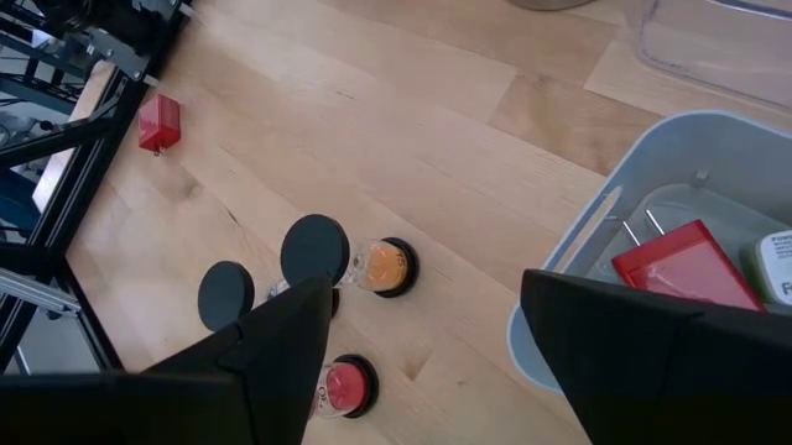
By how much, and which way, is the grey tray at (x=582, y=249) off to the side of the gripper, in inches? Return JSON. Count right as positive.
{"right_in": 3}

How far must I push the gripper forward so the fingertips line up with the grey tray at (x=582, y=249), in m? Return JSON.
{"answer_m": 0.09}

